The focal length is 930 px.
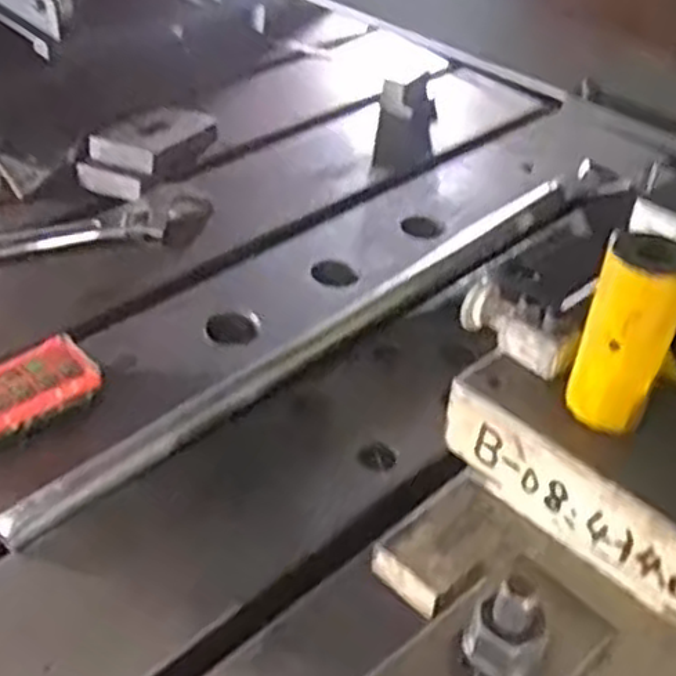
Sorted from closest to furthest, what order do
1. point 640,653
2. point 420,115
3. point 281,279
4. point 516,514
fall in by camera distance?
point 640,653 → point 516,514 → point 281,279 → point 420,115

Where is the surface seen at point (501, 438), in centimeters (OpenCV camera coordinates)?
(10.7, 6.6, 60.9)

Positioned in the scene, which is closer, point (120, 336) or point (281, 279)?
point (120, 336)

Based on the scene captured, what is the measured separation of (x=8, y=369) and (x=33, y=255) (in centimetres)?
24.9

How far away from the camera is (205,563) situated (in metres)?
0.80

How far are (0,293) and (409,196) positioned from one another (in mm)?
565

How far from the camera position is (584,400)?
1.881 feet

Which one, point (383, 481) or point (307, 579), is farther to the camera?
point (383, 481)

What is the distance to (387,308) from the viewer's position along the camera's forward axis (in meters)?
1.05

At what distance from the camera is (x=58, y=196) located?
1.30 meters

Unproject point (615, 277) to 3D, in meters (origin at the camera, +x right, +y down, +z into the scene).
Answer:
(0.158, -0.035, 0.524)

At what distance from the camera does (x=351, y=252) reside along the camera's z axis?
1.18 meters

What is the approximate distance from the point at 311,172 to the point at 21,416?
2.032 ft

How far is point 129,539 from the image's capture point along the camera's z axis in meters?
0.80

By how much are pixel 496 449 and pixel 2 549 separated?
1.459 feet

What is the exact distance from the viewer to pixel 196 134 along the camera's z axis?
1329mm

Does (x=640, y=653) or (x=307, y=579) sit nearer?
(x=640, y=653)

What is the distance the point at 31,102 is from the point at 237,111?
0.36 meters

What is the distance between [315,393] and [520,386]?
15.43 inches

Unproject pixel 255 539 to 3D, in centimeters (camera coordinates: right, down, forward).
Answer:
(-7.3, 17.7, 81.7)

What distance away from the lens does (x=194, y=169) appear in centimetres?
132.5

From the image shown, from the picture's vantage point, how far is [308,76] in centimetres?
171.6

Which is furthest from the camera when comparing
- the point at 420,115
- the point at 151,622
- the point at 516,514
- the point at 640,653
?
the point at 420,115
